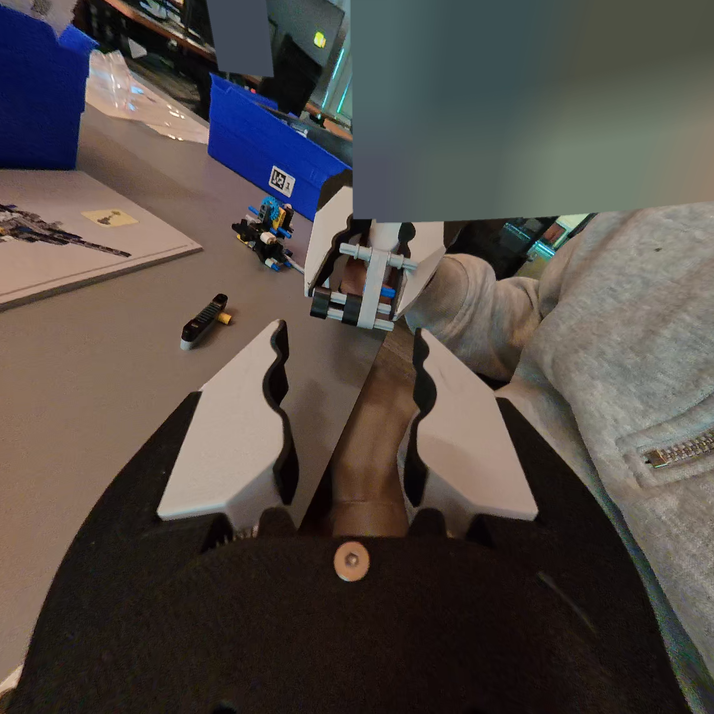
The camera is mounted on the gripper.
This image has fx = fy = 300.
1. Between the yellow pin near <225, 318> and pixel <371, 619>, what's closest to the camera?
That's pixel <371, 619>.
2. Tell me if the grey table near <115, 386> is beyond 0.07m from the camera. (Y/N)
Y.
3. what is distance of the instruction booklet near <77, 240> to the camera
Depth: 0.214m.
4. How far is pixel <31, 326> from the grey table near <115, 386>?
Around 0.056m, point to point.
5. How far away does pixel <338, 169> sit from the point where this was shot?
Close to 0.450m.
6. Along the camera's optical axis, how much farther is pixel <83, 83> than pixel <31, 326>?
Approximately 0.081m.
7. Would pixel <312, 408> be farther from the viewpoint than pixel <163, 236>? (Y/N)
N.
